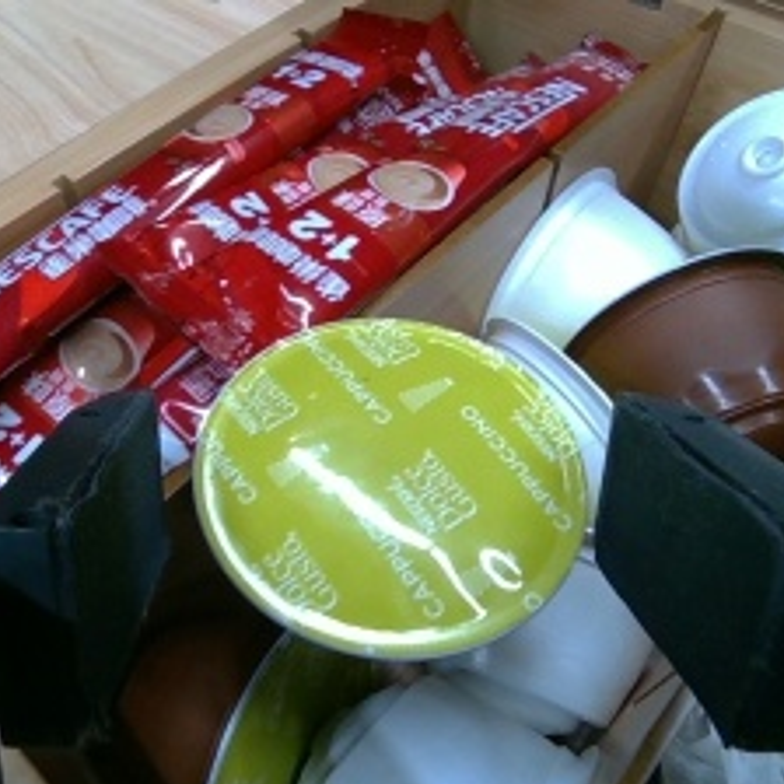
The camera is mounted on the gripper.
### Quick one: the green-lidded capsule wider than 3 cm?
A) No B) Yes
B

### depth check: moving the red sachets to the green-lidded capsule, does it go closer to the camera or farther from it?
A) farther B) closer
B

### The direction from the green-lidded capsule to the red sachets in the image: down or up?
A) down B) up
B

